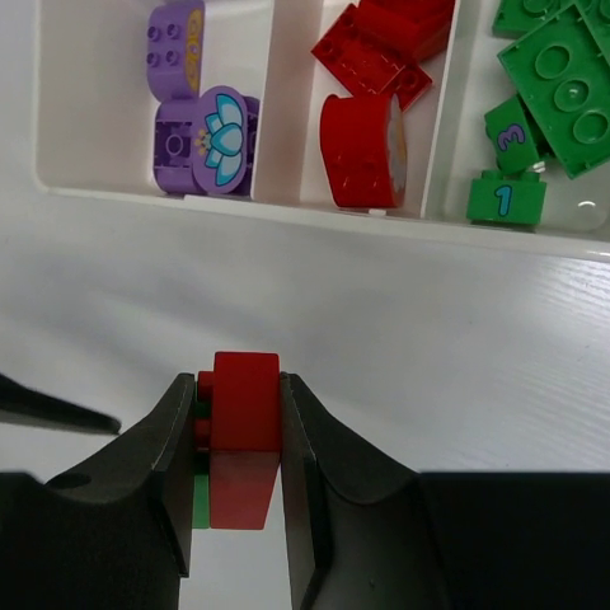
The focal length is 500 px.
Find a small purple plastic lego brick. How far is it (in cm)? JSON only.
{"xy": [176, 24], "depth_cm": 31.5}
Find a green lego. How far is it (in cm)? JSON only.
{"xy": [500, 200], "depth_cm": 23.1}
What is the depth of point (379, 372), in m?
0.305
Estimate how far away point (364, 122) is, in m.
0.233
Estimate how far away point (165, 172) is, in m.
0.334
